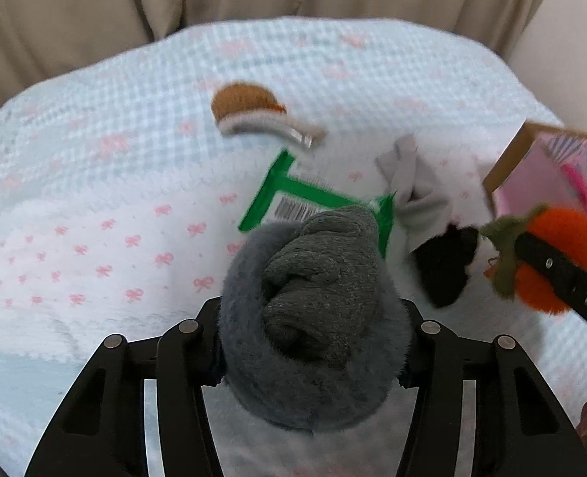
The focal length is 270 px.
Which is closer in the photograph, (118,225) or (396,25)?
(118,225)

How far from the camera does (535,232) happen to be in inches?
4.86

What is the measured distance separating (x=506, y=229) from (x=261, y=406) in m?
0.185

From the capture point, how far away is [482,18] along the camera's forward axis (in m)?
0.465

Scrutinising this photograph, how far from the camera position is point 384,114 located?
317mm

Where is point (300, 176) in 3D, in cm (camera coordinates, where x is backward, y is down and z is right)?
(-25.0, -5.9, 0.6)

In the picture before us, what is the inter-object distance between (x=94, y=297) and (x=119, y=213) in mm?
84

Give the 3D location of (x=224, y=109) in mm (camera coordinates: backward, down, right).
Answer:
(-248, -131, -73)

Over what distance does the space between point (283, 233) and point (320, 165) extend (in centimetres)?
18.4

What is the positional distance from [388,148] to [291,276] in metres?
0.261

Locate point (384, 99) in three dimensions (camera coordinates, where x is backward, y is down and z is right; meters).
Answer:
(-0.332, -0.197, 0.129)

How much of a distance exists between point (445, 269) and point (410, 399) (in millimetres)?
104

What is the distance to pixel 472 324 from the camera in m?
0.189

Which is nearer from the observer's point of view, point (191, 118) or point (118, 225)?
point (118, 225)

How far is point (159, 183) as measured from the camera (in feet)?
0.778

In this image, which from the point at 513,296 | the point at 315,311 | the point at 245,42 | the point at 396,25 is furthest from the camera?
the point at 396,25

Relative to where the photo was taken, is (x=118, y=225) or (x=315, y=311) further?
(x=118, y=225)

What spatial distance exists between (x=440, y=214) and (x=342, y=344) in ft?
0.560

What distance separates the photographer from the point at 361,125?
0.988 feet

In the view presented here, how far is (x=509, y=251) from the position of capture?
0.466 feet

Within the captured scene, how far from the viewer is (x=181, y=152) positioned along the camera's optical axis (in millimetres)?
259

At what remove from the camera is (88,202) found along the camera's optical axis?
0.220 metres

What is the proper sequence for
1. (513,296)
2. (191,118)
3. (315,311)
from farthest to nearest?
1. (191,118)
2. (513,296)
3. (315,311)
